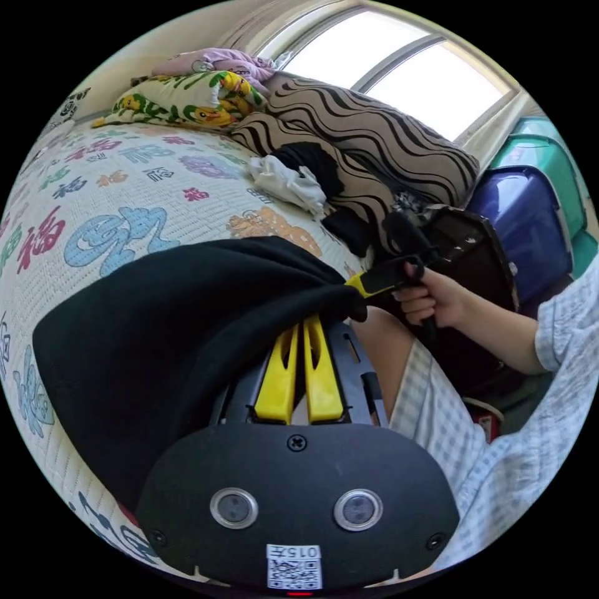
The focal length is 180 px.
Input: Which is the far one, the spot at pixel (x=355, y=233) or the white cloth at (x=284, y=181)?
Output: spot at pixel (x=355, y=233)
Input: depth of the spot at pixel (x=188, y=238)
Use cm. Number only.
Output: 22.8
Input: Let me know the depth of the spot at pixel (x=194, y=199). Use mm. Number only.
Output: 275
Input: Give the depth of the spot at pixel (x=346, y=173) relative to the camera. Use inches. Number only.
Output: 25.6
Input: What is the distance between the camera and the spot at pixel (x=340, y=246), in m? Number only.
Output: 0.522
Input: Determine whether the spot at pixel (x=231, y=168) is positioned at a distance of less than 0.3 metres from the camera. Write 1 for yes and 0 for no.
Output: 0
